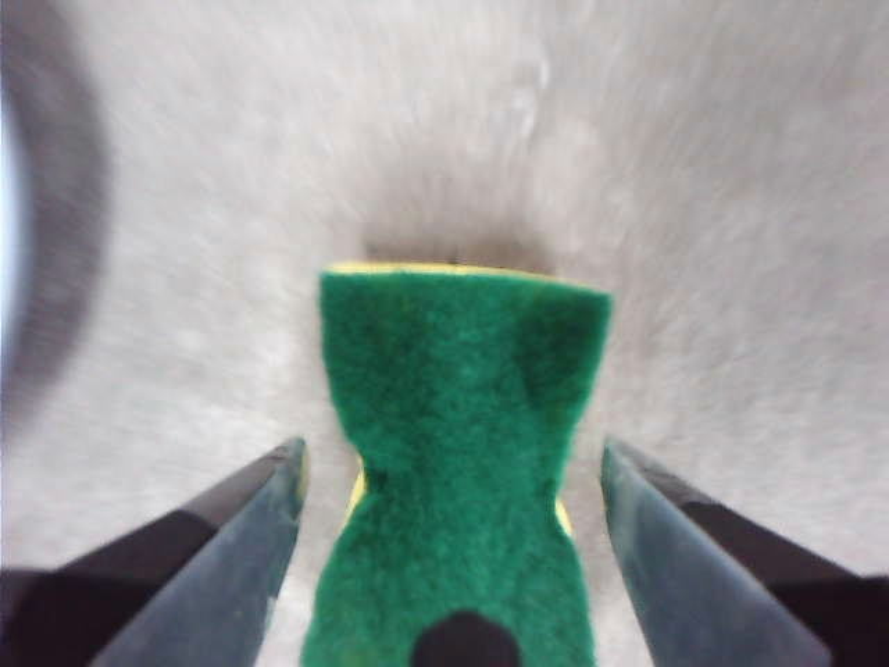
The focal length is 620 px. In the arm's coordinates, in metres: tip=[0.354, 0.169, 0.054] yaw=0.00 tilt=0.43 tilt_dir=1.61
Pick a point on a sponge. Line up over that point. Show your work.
Sponge: pixel (461, 368)
Going straight down, the gripper lands at: (455, 448)
Offset right in the image ≈ 0.001 m
Offset up in the image ≈ 0.018 m
Image right, in the arm's axes = (cos(yaw), sin(yaw)) = (cos(0.00), sin(0.00)) = (1.000, 0.000)
Image up, in the arm's axes = (-sin(yaw), cos(yaw)) = (0.000, 1.000)
Move = offset right · image right + offset up · image up = 0.001 · (1.000, 0.000) + 0.018 · (0.000, 1.000) = (0.001, 0.018) m
Target = tip + move = (0.354, 0.169) + (0.001, 0.018) = (0.355, 0.187) m
Distance to move = √(0.001² + 0.018²) = 0.018 m
Lined up to begin with (within 0.02 m)? 0.018 < 0.02, so yes
